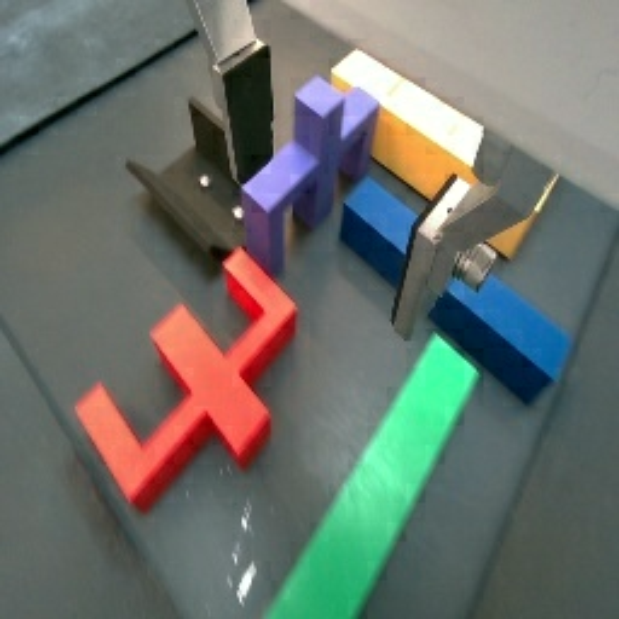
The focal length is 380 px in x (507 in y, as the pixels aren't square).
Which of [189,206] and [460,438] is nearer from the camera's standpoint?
[460,438]

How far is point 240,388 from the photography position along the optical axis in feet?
0.887

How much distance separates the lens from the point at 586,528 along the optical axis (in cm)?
22.8

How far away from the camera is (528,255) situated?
1.229 feet

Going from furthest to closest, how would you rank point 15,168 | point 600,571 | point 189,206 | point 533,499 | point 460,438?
point 15,168, point 189,206, point 460,438, point 533,499, point 600,571

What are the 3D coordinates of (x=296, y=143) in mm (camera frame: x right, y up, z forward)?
(-6, 108, 328)

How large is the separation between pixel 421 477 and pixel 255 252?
19.5 centimetres

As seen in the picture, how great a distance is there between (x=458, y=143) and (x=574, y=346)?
173 mm

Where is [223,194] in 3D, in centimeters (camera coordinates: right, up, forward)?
(-8.1, 8.8, 38.5)

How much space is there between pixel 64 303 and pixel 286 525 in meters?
0.242

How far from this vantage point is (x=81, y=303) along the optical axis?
0.331 meters

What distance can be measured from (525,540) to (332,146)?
264mm

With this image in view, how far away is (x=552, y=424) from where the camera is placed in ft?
0.938

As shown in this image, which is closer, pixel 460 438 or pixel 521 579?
pixel 521 579

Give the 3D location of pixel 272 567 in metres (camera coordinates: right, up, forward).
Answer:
(-0.020, -0.129, 0.249)

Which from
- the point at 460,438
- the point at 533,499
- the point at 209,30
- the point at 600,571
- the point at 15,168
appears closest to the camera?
the point at 209,30

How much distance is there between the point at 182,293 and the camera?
1.115 feet

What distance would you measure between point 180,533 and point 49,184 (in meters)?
0.311

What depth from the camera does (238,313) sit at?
1.093ft

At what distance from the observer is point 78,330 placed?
320 mm

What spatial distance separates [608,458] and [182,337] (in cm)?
30.2

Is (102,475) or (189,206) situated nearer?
(102,475)

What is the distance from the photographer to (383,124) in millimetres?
392
